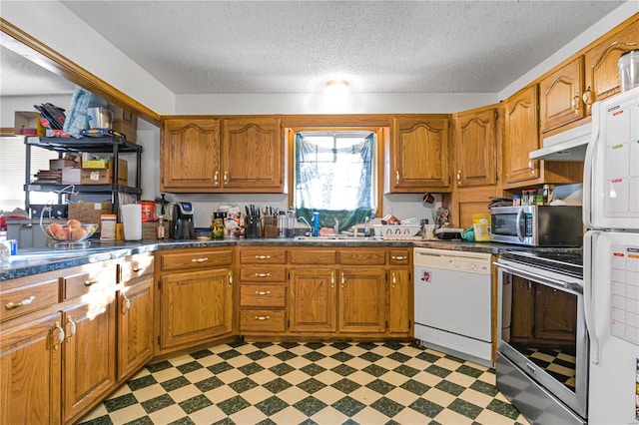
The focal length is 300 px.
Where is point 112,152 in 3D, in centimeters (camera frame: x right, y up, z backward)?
(-210, 61, -306)

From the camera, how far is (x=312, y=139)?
3.40 m

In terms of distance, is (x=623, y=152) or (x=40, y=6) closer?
(x=623, y=152)

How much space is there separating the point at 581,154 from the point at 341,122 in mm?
1921

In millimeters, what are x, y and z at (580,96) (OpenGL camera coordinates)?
(1667, 743, -1932)

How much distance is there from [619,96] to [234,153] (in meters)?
2.74

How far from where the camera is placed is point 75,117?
271cm

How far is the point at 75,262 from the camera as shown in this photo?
4.96ft

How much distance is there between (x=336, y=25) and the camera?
2.11 meters

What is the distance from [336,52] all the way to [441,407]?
2569 millimetres

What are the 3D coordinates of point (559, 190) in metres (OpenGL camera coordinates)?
(2.00, 0.19, -2.52)

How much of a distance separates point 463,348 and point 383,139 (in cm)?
214

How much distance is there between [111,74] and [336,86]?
1900mm

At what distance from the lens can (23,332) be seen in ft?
4.11

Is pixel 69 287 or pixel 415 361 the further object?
pixel 415 361

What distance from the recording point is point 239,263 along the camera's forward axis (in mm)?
2643

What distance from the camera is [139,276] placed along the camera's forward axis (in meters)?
2.08

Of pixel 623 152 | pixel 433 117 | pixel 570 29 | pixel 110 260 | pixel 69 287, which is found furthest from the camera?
pixel 433 117

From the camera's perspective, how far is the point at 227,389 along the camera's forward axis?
1.91 meters

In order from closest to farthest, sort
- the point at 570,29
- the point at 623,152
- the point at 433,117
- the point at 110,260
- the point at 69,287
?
the point at 623,152 < the point at 69,287 < the point at 110,260 < the point at 570,29 < the point at 433,117

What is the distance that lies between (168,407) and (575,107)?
3.11m

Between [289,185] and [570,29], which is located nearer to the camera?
[570,29]

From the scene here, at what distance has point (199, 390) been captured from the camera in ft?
6.22
